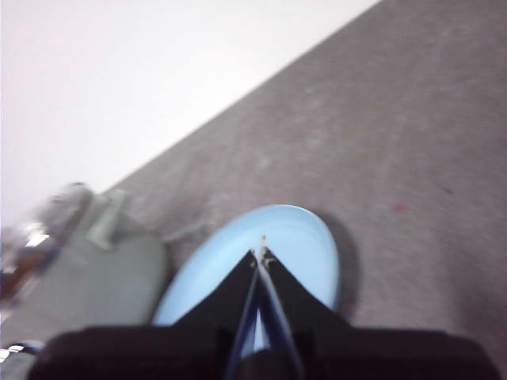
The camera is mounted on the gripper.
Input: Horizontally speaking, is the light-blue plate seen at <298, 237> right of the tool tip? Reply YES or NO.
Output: YES
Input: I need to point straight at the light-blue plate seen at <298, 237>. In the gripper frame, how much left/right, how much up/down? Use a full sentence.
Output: The alignment correction needed for the light-blue plate seen at <298, 237> in the gripper frame is 1.4 inches right and 3.6 inches down.
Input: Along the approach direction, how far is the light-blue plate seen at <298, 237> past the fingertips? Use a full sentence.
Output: Only counting the approach direction, the light-blue plate seen at <298, 237> is forward of the fingertip plane by 7.1 inches.
